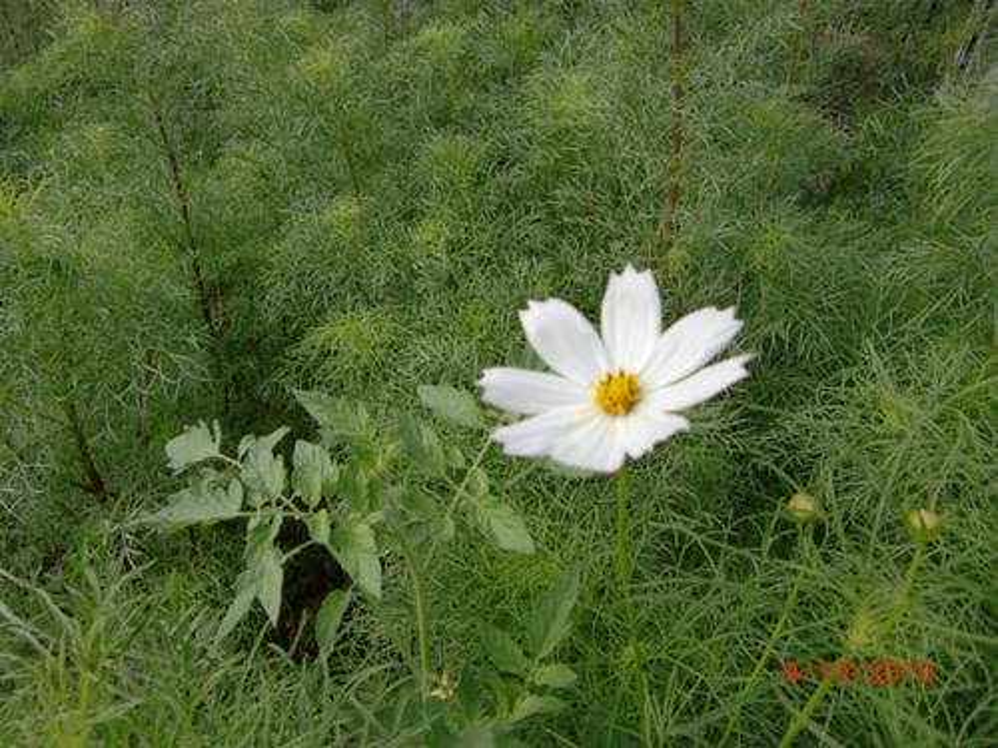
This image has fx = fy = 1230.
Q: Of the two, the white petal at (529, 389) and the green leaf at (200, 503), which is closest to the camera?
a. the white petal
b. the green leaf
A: a.
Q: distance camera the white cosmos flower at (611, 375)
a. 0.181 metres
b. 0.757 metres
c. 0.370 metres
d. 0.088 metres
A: c.
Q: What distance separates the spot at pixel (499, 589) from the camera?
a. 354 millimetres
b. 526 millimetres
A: b.
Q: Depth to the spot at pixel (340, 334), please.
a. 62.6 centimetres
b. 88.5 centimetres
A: a.
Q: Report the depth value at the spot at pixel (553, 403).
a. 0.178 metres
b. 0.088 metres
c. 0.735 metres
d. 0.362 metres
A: d.
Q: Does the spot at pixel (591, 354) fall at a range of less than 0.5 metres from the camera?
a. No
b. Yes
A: b.
